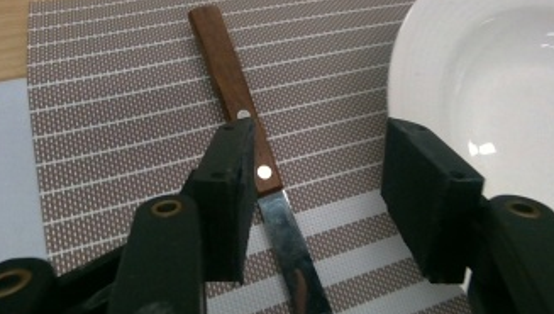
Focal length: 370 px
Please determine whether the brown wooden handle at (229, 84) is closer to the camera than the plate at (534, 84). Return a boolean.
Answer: true
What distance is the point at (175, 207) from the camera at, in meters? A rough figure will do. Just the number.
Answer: 0.07
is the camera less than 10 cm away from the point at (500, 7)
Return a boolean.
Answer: false
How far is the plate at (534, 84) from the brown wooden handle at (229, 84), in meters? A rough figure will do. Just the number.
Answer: 0.17
